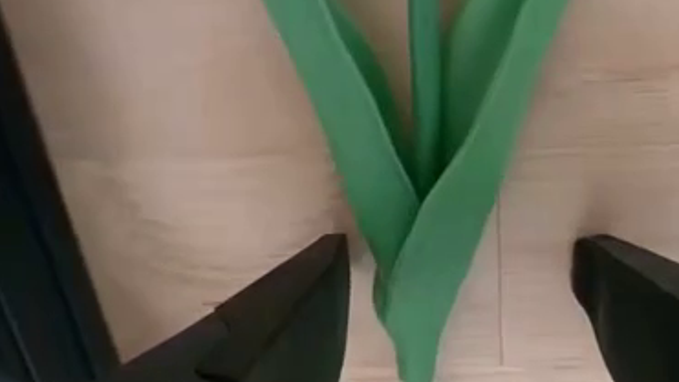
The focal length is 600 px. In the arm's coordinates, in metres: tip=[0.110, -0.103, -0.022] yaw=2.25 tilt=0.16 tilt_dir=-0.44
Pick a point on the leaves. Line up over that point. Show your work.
Leaves: at (425, 220)
Where the gripper would land: (466, 262)
Error right in the image ~ -0.007 m
Error up in the image ~ 0.016 m
Image right, in the arm's axes = (cos(yaw), sin(yaw)) = (cos(2.25), sin(2.25)) = (-0.628, 0.778)
Image up, in the arm's axes = (-sin(yaw), cos(yaw)) = (-0.778, -0.628)
Move = error right * image right + error up * image up = -0.007 * (-0.628, 0.778) + 0.016 * (-0.778, -0.628) = (-0.008, -0.015) m
Goal = tip + move = (0.110, -0.103) + (-0.008, -0.015) = (0.102, -0.118) m
Distance to move = sqrt((-0.008)**2 + (-0.015)**2) = 0.017 m
Already lined up (within 0.02 m)? 0.017 < 0.02, so yes
